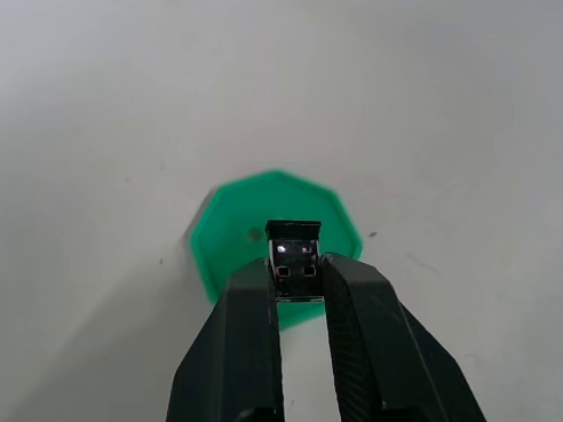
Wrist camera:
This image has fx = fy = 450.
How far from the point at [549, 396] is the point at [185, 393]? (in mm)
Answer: 104 mm
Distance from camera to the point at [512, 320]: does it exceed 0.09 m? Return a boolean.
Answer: true
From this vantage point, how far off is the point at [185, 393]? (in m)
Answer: Somewhere near 0.063 m.
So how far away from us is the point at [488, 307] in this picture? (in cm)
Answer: 13.2 cm, roughly.
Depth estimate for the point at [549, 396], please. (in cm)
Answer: Estimated at 11.9 cm.
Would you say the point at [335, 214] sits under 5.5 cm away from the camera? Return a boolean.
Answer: false
